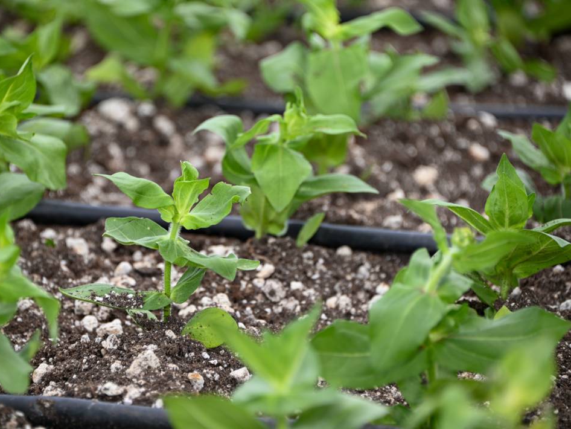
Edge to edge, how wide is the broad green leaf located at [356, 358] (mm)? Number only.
38
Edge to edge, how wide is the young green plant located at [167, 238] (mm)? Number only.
129
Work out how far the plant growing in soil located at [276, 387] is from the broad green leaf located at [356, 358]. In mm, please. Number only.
88
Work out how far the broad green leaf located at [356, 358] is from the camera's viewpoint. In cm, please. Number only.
68.5
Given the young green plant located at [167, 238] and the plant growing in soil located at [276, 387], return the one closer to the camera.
plant growing in soil
